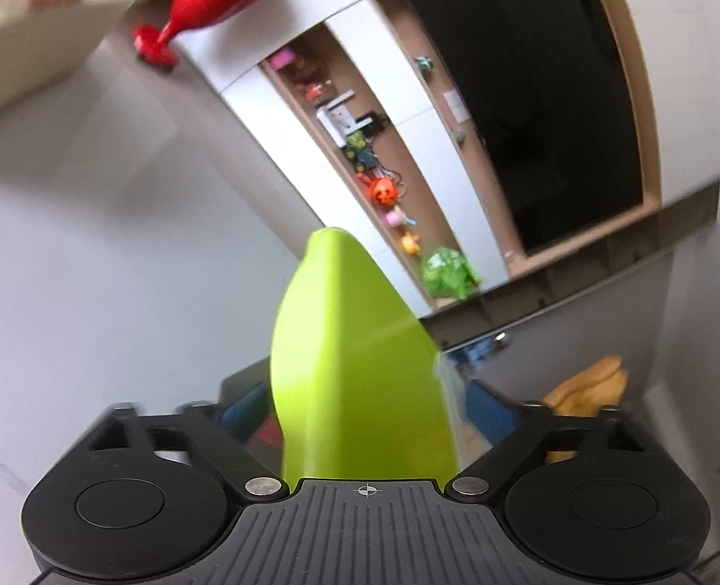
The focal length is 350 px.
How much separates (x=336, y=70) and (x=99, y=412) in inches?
65.38

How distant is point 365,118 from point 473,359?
1859mm

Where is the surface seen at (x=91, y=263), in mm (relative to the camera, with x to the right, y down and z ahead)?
(-191, -21, 197)

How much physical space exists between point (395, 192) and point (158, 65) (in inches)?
48.76

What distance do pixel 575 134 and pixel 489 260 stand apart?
0.849 m

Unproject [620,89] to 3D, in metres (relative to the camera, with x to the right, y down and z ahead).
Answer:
(1.301, -1.031, 1.177)

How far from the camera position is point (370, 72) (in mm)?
1212

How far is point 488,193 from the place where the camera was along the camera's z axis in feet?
5.585

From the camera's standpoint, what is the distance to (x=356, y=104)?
154.4cm

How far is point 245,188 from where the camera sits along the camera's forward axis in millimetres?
1208

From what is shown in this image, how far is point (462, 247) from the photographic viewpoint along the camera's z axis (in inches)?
70.87

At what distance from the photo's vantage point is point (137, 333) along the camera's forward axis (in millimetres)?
218

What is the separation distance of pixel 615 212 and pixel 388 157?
1.379 m

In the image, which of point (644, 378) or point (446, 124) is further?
point (644, 378)

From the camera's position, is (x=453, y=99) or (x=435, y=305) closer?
(x=453, y=99)

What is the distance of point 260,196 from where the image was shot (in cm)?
128.1

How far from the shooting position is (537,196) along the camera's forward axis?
1643mm

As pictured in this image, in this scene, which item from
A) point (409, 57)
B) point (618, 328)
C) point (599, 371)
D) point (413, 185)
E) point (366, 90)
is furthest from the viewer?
point (618, 328)

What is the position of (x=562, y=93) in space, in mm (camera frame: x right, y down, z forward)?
(948, -944, 1263)

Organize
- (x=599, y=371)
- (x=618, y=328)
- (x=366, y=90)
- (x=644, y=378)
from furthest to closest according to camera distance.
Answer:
1. (x=644, y=378)
2. (x=618, y=328)
3. (x=366, y=90)
4. (x=599, y=371)

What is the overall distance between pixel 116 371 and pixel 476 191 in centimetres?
166.1

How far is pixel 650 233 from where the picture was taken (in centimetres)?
172.5

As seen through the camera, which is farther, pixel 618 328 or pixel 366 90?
pixel 618 328
